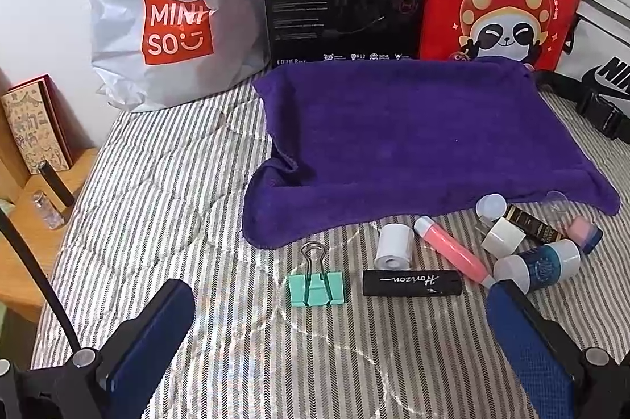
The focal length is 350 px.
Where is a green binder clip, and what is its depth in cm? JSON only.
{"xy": [310, 289], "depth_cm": 25.8}
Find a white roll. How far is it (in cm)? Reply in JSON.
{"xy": [396, 238], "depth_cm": 27.0}
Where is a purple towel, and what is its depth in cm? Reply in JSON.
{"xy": [370, 140], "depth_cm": 37.3}
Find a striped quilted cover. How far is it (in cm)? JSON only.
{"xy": [364, 409], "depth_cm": 20.4}
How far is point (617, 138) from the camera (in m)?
0.397
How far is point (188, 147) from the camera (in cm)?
37.7
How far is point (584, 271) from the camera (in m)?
0.267
